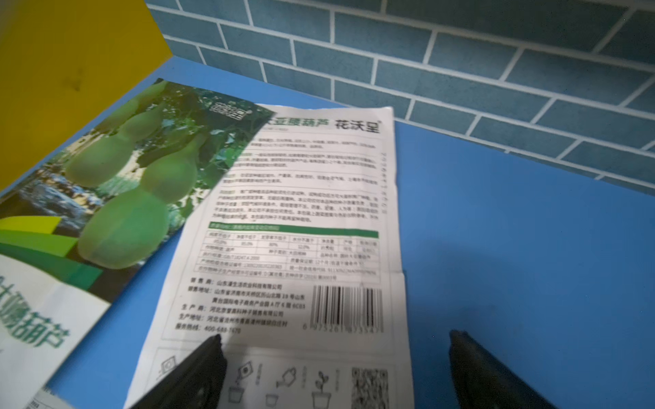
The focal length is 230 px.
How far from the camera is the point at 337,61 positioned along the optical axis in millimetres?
327

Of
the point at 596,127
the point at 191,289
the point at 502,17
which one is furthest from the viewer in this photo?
the point at 596,127

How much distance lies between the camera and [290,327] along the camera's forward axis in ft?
0.337

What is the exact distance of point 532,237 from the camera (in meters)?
0.126

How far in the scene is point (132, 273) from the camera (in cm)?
11.0

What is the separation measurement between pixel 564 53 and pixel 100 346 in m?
0.419

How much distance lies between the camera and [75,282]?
10.8 cm

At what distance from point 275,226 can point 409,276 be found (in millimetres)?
73

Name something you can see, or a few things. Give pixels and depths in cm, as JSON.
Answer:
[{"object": "green gourd bag", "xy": [117, 197], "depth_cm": 12.9}, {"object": "white printed bag", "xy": [301, 220], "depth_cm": 12.6}]

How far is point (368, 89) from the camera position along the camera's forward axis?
0.343 meters

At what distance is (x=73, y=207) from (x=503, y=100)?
416mm

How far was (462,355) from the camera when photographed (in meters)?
0.077

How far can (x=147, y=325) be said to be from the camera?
0.331ft

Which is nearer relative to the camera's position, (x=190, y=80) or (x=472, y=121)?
(x=190, y=80)

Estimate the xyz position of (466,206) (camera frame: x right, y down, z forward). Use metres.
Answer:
(0.079, -0.003, 0.134)

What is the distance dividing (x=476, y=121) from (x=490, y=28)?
0.356 ft

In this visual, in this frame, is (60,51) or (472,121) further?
(472,121)

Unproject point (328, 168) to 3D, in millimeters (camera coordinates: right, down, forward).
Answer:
(-1, -25, 141)
